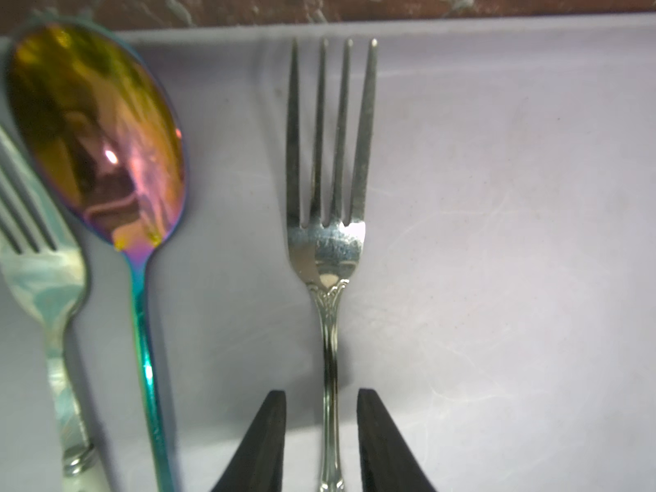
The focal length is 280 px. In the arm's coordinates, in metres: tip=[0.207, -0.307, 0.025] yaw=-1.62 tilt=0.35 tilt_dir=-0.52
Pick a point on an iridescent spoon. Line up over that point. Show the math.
Iridescent spoon: pixel (98, 135)
Going straight down, the gripper lands at: (317, 381)
Gap right in the picture ≈ -0.056 m
Gap up in the picture ≈ 0.079 m
Picture right, in the arm's axes = (cos(yaw), sin(yaw)) = (cos(-1.62), sin(-1.62)) = (-0.049, -0.999)
Picture up, in the arm's axes = (-sin(yaw), cos(yaw)) = (0.999, -0.049)
Move = gap right × picture right + gap up × picture up = -0.056 × (-0.049, -0.999) + 0.079 × (0.999, -0.049) = (0.082, 0.052) m
Goal = tip + move = (0.207, -0.307) + (0.082, 0.052) = (0.289, -0.255) m
Length of the move = √(0.082² + 0.052²) = 0.097 m
Already lined up (within 0.02 m)? 0.097 ≥ 0.02, so no
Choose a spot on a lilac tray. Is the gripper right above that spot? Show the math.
Lilac tray: pixel (525, 213)
Going straight down, the gripper lands at: (317, 381)
Gap right in the picture ≈ 0.080 m
Gap up in the picture ≈ 0.059 m
Picture right, in the arm's axes = (cos(yaw), sin(yaw)) = (cos(-1.62), sin(-1.62)) = (-0.049, -0.999)
Picture up, in the arm's axes = (-sin(yaw), cos(yaw)) = (0.999, -0.049)
Move = gap right × picture right + gap up × picture up = 0.080 × (-0.049, -0.999) + 0.059 × (0.999, -0.049) = (0.055, -0.083) m
Goal = tip + move = (0.207, -0.307) + (0.055, -0.083) = (0.262, -0.390) m
Length of the move = √(0.055² + (-0.083)²) = 0.100 m
Lined up (within 0.02 m)? 0.100 ≥ 0.02, so no
